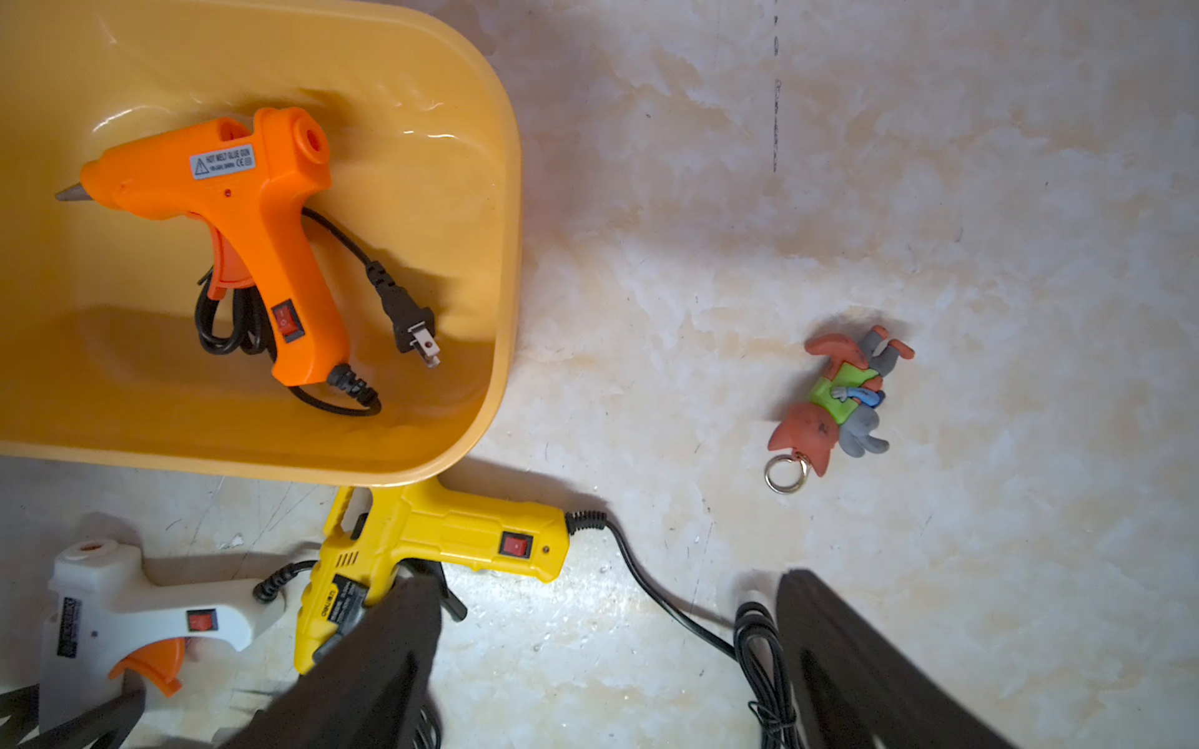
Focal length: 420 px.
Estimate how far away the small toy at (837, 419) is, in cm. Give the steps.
Real size: about 7.8 cm
Edges: (817, 475), (872, 328)
Size in pixels = sqrt((872 - 817)^2 + (475 - 328)^2) = 157 px
Depth = focal length * real size / size in pixels = 420 * 7.8 / 157 = 20.9 cm
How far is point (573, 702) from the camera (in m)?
0.243
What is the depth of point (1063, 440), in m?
0.232
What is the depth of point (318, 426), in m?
0.203
